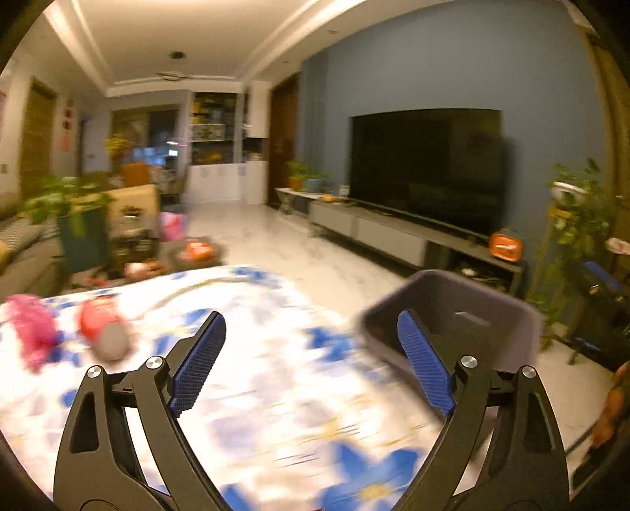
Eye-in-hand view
How far does the spot at (223, 136) sit from the floral cloth located at (275, 393) in meters?

5.08

